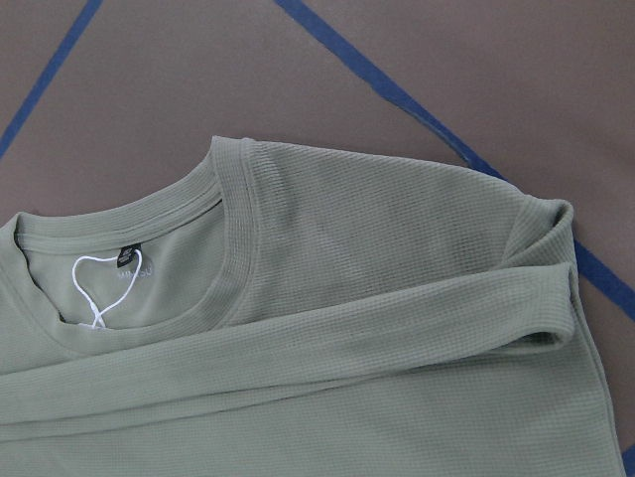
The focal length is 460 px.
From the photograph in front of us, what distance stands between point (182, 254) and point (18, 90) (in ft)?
0.575

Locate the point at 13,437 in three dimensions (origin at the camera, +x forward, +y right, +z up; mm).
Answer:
(326, -219, -144)

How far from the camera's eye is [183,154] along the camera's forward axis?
0.282m

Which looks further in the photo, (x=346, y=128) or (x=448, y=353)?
(x=346, y=128)

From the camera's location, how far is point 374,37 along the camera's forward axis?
24.5 cm

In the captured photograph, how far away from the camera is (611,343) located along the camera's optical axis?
214mm

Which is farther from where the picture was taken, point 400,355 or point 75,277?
point 75,277

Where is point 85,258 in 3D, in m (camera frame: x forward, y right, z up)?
(0.305, -0.155, -0.014)

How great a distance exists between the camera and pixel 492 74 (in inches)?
8.94

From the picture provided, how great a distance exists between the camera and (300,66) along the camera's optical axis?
25.8 cm

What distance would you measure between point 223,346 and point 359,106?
0.519 ft

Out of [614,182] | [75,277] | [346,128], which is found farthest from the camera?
[75,277]

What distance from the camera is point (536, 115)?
221mm

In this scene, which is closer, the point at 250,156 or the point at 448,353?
the point at 448,353

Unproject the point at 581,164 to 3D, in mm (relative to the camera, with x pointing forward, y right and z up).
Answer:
(216, 124, 34)

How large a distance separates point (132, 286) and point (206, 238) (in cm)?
6.2

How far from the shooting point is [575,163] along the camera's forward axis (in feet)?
0.711

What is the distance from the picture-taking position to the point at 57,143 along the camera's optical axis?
1.021ft

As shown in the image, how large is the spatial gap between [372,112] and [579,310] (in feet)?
0.462

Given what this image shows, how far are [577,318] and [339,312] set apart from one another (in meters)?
0.116

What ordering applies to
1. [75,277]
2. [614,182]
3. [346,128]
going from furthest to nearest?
[75,277]
[346,128]
[614,182]

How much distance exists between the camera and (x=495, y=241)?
228mm

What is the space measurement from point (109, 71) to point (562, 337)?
0.996 feet
